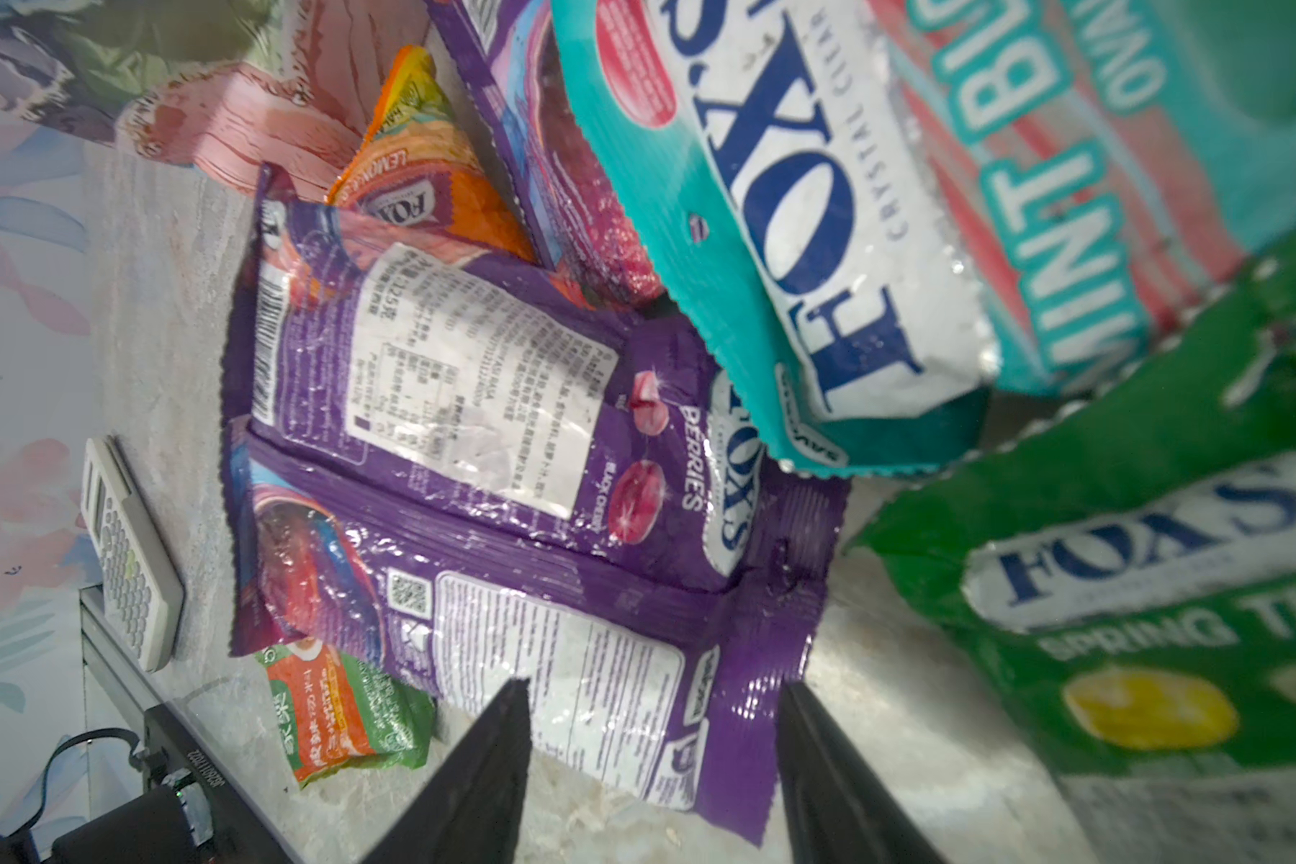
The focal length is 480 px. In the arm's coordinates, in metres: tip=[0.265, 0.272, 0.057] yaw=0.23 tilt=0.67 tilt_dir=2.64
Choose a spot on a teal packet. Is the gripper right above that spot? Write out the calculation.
Teal packet: at (861, 261)
Spot straight below the gripper: (670, 687)
Gap right in the image: about 0.038 m
Gap up in the image: about 0.075 m
Image right, in the arm's axes = (cos(yaw), sin(yaw)) = (cos(0.23), sin(0.23)) = (0.974, 0.228)
Image up, in the arm's axes = (-sin(yaw), cos(yaw)) = (-0.228, 0.974)
Move = gap right * image right + gap up * image up = 0.038 * (0.974, 0.228) + 0.075 * (-0.228, 0.974) = (0.020, 0.082) m
Goal = tip + move = (0.265, 0.272) + (0.020, 0.082) = (0.285, 0.354) m
Length of the move = sqrt(0.020^2 + 0.082^2) = 0.084 m
Lined up (within 0.02 m)? 0.084 >= 0.02, so no
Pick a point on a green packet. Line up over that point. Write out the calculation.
Green packet: at (1160, 560)
Spot straight below the gripper: (670, 687)
Gap right in the image: about 0.074 m
Gap up in the image: about 0.036 m
Image right, in the arm's axes = (cos(yaw), sin(yaw)) = (cos(0.23), sin(0.23)) = (0.974, 0.228)
Image up, in the arm's axes = (-sin(yaw), cos(yaw)) = (-0.228, 0.974)
Move = gap right * image right + gap up * image up = 0.074 * (0.974, 0.228) + 0.036 * (-0.228, 0.974) = (0.064, 0.052) m
Goal = tip + move = (0.265, 0.272) + (0.064, 0.052) = (0.329, 0.324) m
Length of the move = sqrt(0.064^2 + 0.052^2) = 0.082 m
Lined up already (within 0.02 m)? 0.082 >= 0.02, so no
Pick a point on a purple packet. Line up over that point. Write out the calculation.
Purple packet: at (479, 553)
Spot straight below the gripper: (670, 687)
Gap right in the image: about -0.039 m
Gap up in the image: about 0.026 m
Image right, in the arm's axes = (cos(yaw), sin(yaw)) = (cos(0.23), sin(0.23)) = (0.974, 0.228)
Image up, in the arm's axes = (-sin(yaw), cos(yaw)) = (-0.228, 0.974)
Move = gap right * image right + gap up * image up = -0.039 * (0.974, 0.228) + 0.026 * (-0.228, 0.974) = (-0.044, 0.016) m
Goal = tip + move = (0.265, 0.272) + (-0.044, 0.016) = (0.221, 0.288) m
Length of the move = sqrt((-0.044)^2 + 0.016^2) = 0.047 m
Lined up already (within 0.02 m)? 0.047 >= 0.02, so no
